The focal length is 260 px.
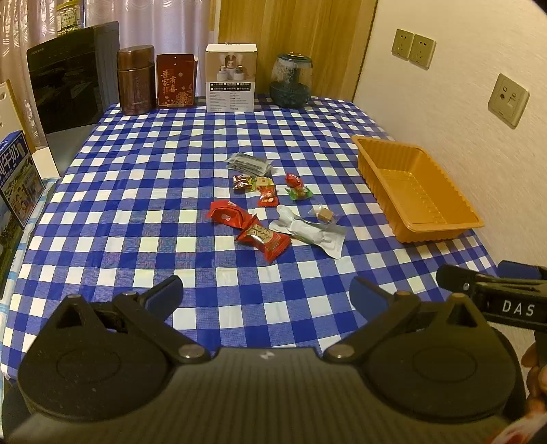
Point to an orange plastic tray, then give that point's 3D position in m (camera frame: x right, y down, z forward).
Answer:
[444,225], at (0.294, 0.017, 0.345)

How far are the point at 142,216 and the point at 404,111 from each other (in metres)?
0.731

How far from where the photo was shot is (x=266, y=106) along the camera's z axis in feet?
2.397

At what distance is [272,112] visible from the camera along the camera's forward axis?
0.706m

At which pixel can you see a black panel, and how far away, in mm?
(65, 85), 629 mm

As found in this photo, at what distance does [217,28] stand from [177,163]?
1.569 ft

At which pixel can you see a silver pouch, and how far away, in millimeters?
(309, 230), 370 millimeters

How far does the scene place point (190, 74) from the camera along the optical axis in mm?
610

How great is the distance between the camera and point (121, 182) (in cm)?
42.8

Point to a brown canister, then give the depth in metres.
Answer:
[135,80], 0.565 metres

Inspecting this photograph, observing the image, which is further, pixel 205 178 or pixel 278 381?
pixel 205 178

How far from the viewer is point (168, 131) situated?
22.83 inches

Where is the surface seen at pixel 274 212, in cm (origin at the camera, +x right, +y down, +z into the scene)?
(1.3, -0.5, 41.8)

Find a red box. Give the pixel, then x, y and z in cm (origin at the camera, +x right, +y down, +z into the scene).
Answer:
(174, 80), at (-25.5, -38.0, 61.1)

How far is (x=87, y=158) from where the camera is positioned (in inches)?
18.43

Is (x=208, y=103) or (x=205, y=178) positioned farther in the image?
(x=208, y=103)

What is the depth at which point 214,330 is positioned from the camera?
0.273 metres

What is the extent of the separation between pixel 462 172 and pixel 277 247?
48.4 cm

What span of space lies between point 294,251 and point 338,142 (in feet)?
1.253

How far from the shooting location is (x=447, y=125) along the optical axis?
1.593 feet

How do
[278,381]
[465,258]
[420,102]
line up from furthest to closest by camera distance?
1. [420,102]
2. [465,258]
3. [278,381]

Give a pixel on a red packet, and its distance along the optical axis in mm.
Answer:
(263, 239), 345 mm

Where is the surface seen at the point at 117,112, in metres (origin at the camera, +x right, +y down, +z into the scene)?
(-0.459, -0.319, 0.643)
